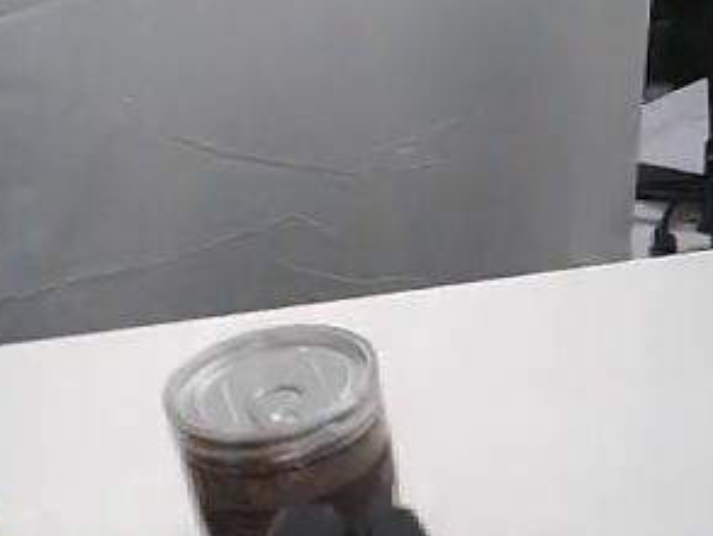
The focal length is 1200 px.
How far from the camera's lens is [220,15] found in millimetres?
1026

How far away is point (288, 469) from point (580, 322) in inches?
12.26

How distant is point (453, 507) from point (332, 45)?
23.28 inches

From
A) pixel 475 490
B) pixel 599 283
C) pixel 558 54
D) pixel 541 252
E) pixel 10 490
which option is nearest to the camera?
pixel 475 490

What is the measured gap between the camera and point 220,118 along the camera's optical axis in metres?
1.06

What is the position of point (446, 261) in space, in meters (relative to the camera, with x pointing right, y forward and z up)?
(0.084, 1.122, 0.006)

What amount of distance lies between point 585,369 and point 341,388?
244 mm

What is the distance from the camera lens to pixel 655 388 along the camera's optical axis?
1.911 ft

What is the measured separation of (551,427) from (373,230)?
0.56 metres

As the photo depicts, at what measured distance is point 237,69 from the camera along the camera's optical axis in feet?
3.43

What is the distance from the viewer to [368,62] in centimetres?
103.5

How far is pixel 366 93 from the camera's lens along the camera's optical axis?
1.05 meters

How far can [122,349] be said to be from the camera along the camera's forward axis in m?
0.72

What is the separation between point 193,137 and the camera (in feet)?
3.52

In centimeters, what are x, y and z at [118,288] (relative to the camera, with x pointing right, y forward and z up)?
(-22.8, 114.2, -2.0)

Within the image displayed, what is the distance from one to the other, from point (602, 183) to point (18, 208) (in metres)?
0.53

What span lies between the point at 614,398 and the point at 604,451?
44mm

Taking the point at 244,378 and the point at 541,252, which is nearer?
the point at 244,378

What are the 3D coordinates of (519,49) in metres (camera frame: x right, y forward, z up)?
(0.137, 1.020, 0.182)

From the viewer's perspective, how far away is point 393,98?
1049mm

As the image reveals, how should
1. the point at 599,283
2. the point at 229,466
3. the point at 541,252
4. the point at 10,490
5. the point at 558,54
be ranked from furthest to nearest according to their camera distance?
the point at 541,252 > the point at 558,54 > the point at 599,283 > the point at 10,490 > the point at 229,466

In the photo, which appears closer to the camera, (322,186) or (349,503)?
(349,503)

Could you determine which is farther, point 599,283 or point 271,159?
point 271,159
